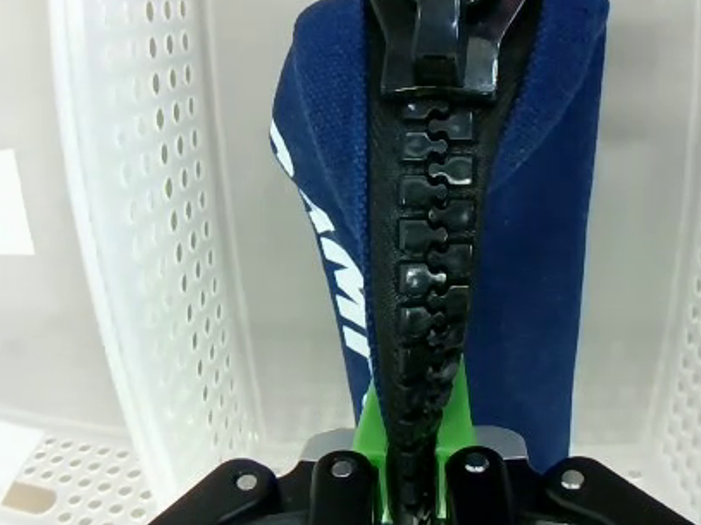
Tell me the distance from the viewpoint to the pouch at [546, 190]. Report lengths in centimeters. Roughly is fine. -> 12cm
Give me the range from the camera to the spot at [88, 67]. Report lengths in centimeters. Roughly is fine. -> 16cm
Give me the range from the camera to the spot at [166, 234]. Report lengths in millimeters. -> 210mm
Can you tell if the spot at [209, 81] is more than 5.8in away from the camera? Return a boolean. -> True
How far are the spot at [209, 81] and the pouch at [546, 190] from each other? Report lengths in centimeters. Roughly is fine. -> 15cm
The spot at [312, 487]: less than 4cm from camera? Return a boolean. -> False
